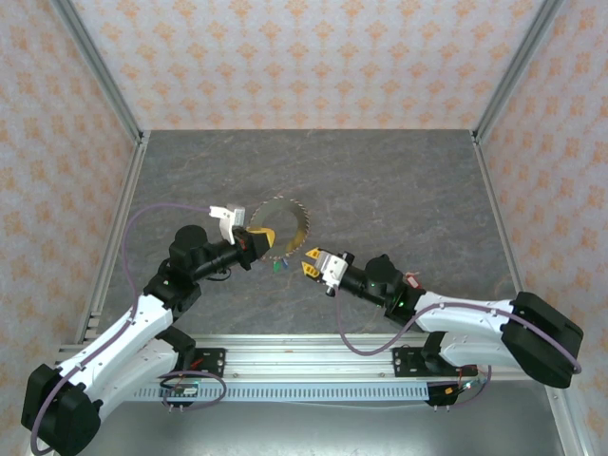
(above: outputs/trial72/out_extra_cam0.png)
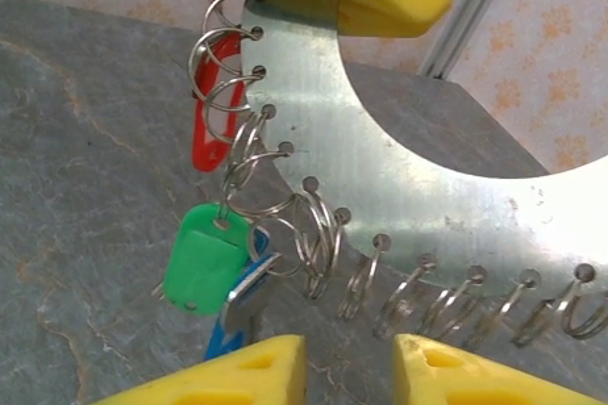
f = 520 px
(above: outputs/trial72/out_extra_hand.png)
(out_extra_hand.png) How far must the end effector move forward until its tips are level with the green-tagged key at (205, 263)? 0.047 m
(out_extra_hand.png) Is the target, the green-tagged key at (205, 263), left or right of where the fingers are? left
